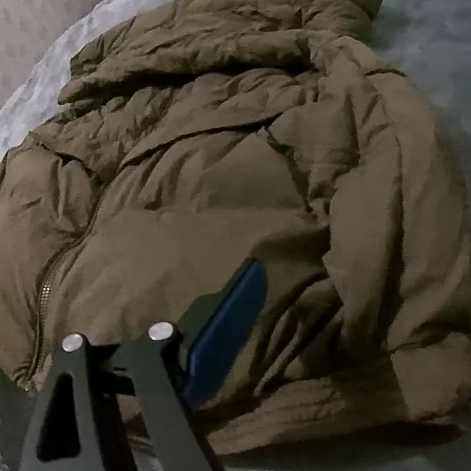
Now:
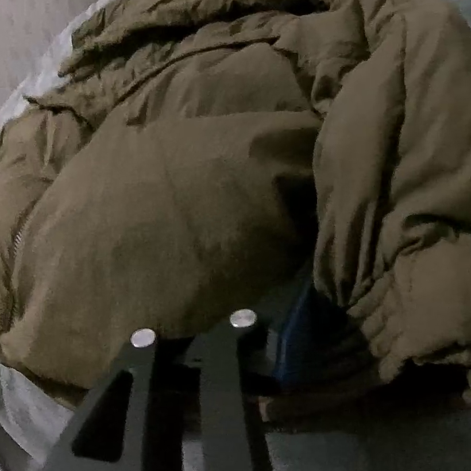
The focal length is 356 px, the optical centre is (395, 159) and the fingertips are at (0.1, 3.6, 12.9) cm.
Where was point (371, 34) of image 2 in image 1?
[362, 139]
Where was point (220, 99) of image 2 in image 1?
[228, 192]
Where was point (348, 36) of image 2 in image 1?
[341, 141]
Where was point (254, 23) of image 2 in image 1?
[250, 82]
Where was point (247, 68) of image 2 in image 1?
[250, 167]
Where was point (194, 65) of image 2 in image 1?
[201, 154]
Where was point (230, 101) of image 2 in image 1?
[237, 196]
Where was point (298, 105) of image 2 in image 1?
[295, 202]
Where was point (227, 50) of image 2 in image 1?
[230, 135]
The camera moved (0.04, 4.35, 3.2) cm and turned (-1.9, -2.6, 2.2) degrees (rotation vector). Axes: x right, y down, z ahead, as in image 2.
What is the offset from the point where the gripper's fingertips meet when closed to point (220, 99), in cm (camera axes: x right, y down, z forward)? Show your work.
In image 1: (228, 192)
Lens distortion: too large to triangulate
Depth ≈ 14.9 cm
Right of the camera ≈ -8.1 cm
Down from the camera ≈ -2.8 cm
Offset = (right, down, depth) − fingertips = (-8.1, -2.8, 14.9) − (0.1, 3.6, 12.9) = (-8.2, -6.4, 2.0) cm
Between the fingers? no
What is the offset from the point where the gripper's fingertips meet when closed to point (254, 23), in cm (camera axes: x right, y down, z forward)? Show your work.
In image 1: (250, 82)
Lens distortion: too large to triangulate
Depth ≈ 28.6 cm
Right of the camera ≈ -12.8 cm
Down from the camera ≈ -12.3 cm
Offset = (right, down, depth) − fingertips = (-12.8, -12.3, 28.6) − (0.1, 3.6, 12.9) = (-12.9, -15.9, 15.7) cm
Between the fingers? no
